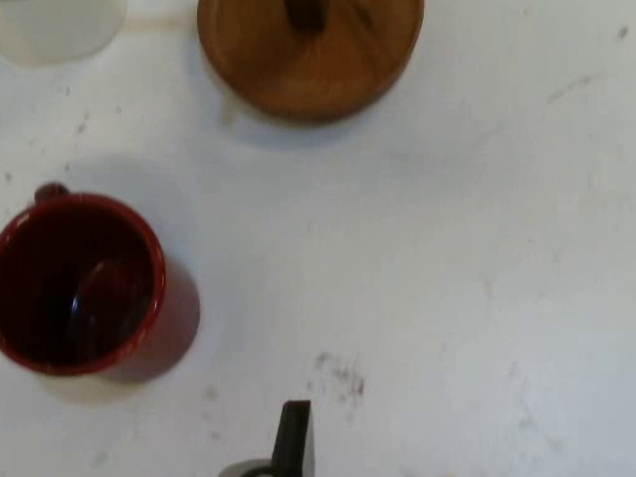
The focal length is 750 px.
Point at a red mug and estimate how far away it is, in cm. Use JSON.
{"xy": [73, 274], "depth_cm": 46.4}
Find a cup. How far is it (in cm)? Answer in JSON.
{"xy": [35, 29], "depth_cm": 48.3}
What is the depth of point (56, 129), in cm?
51.1
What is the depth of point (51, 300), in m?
0.448
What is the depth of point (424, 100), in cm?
48.7
